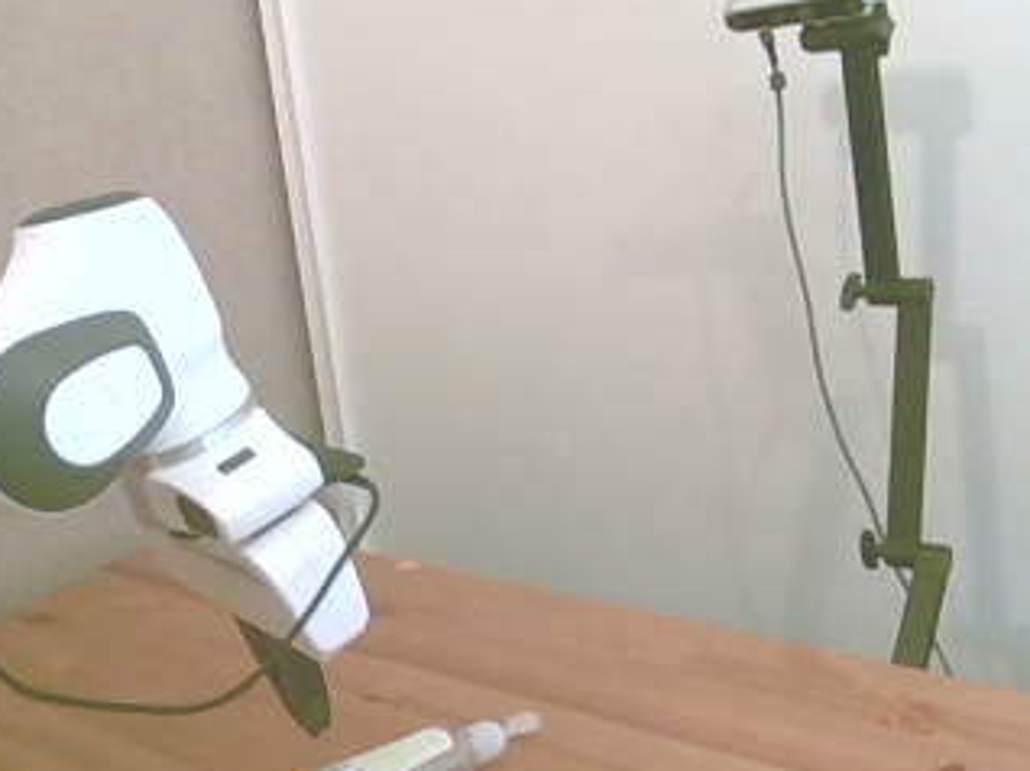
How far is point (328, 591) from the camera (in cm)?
66.2
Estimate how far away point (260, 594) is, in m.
0.692
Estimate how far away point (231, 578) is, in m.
0.719
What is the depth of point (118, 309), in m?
0.630
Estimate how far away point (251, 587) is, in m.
0.700
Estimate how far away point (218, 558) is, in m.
0.727
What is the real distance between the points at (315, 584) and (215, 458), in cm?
8.5
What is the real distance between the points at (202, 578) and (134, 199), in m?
0.238
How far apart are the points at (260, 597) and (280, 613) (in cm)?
1.9
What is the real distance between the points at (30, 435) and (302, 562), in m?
0.155
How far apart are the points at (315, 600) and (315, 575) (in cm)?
1.3
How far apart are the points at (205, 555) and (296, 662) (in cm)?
8.4
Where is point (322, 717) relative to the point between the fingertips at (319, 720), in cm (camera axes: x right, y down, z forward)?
0.2, -0.4, -0.9
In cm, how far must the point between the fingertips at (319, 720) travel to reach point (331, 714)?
1.1
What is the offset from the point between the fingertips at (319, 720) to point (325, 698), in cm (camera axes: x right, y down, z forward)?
0.5, -1.7, -1.2
